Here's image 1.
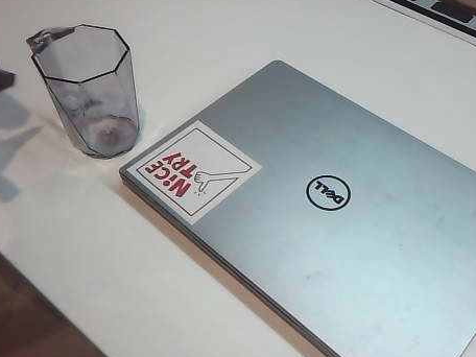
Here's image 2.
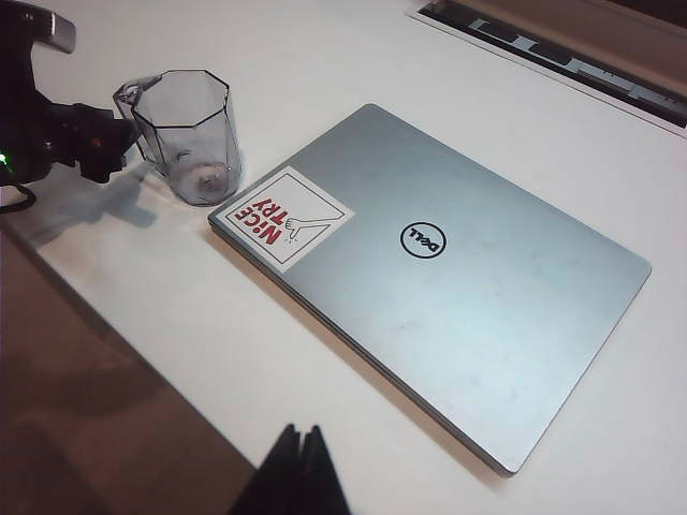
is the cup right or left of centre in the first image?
left
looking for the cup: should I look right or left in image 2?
left
